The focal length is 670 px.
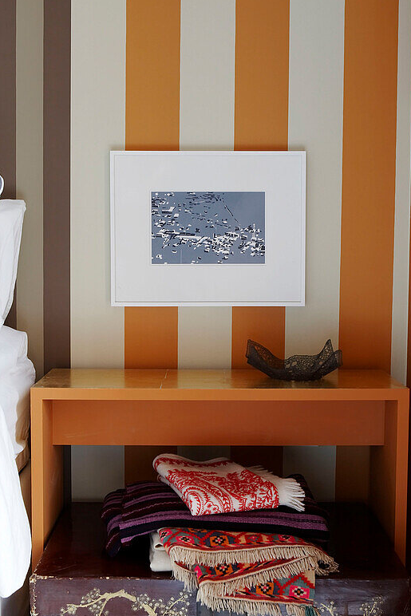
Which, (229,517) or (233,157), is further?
(233,157)

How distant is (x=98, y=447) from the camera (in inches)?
82.4

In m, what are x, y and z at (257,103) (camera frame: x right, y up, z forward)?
(0.16, 0.62, 2.01)

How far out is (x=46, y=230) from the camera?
2.06m

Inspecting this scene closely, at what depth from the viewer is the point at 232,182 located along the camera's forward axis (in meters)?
2.01

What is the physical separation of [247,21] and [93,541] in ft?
5.08

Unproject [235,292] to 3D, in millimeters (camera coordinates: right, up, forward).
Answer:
(93, 48, 2049)

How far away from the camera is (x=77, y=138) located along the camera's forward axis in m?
2.03

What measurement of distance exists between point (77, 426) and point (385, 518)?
898 millimetres

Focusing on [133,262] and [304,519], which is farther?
[133,262]

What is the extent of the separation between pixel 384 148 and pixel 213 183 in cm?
53

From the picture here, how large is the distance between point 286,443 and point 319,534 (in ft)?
0.92

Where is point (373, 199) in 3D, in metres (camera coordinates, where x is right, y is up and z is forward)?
(0.52, 0.33, 2.04)

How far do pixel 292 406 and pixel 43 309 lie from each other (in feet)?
2.67

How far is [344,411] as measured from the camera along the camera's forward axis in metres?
1.87

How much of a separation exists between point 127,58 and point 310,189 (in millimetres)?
682

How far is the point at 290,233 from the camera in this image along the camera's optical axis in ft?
6.65

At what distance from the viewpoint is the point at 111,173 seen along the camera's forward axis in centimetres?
201

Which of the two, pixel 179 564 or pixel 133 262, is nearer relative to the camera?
pixel 179 564

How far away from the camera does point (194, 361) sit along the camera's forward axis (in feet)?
6.84

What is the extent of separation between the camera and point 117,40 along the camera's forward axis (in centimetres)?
200
